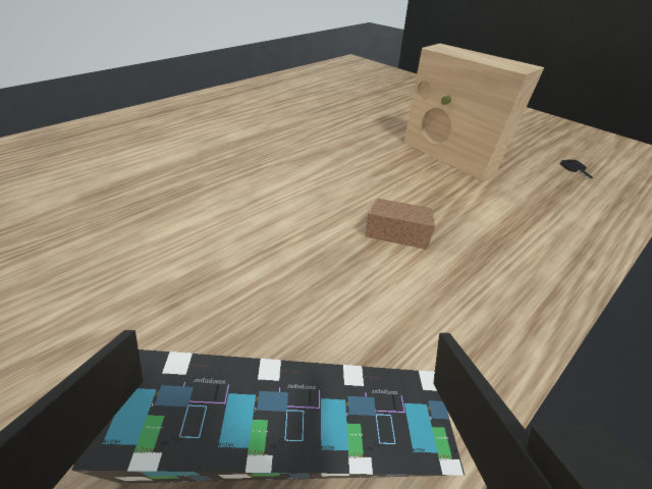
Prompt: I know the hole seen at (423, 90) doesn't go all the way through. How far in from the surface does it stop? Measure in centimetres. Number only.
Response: 0.5

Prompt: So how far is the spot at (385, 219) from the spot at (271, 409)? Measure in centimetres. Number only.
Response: 19.8

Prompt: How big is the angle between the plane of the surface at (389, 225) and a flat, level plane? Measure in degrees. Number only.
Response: 90

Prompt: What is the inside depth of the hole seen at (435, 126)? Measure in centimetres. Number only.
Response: 0.9

